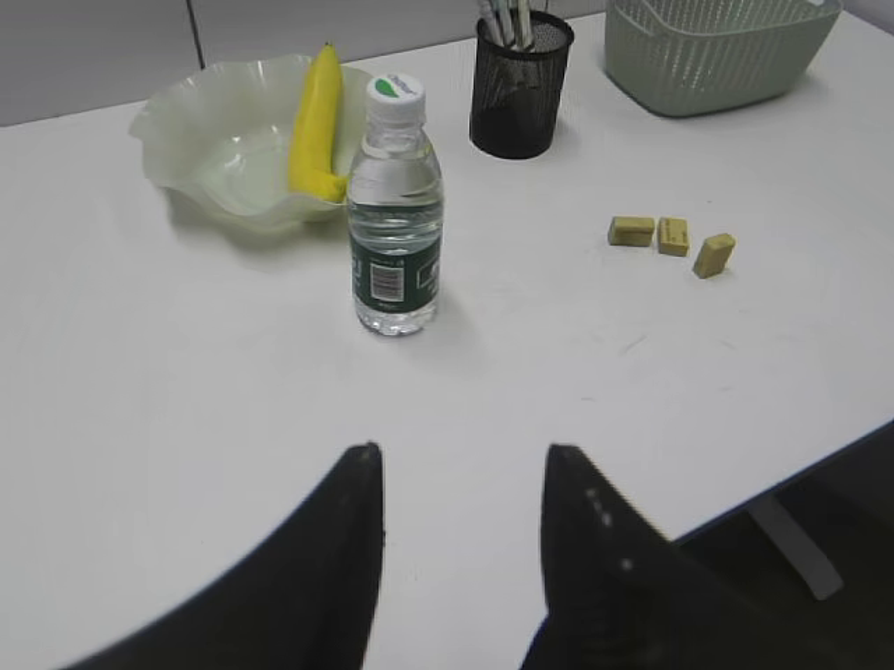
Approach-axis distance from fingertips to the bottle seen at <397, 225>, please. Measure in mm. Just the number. 288
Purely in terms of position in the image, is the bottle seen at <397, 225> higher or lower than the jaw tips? higher
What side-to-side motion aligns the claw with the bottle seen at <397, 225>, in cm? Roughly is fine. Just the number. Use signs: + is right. -3
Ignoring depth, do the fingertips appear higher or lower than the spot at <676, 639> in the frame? higher
